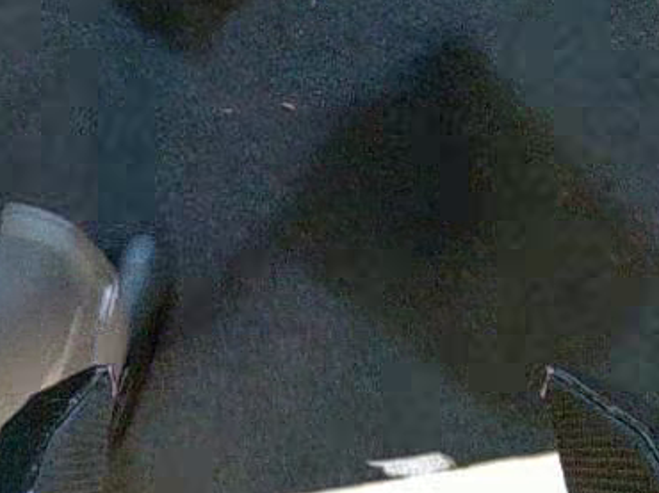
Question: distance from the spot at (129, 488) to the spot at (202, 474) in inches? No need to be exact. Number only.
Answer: 3

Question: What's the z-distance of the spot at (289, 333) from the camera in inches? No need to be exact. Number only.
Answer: 26

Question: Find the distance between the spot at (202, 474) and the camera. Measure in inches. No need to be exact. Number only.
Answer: 26

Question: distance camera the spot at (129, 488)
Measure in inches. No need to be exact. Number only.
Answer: 25

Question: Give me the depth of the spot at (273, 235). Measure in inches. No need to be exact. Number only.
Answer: 26

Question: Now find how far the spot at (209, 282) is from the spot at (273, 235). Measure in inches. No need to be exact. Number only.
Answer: 3

